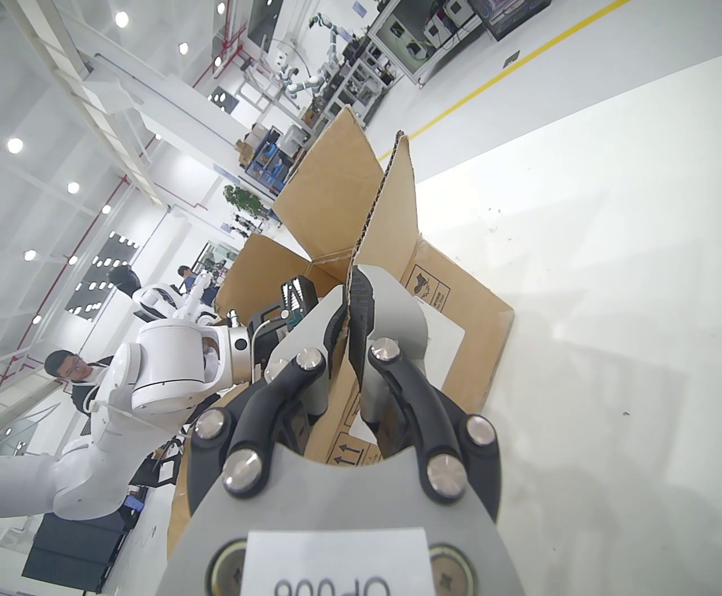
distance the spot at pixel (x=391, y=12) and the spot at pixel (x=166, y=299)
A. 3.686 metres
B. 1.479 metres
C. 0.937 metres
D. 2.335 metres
A. 3.686 metres
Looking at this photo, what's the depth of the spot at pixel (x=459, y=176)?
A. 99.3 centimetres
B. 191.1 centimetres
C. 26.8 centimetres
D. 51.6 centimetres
D. 51.6 centimetres
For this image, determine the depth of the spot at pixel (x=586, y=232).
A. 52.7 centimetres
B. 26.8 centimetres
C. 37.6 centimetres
B. 26.8 centimetres
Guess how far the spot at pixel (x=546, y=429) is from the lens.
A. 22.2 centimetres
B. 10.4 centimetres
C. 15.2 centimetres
A. 22.2 centimetres
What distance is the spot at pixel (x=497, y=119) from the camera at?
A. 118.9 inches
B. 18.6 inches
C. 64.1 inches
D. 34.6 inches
C. 64.1 inches
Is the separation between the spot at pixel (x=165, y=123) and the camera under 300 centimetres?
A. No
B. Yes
A. No
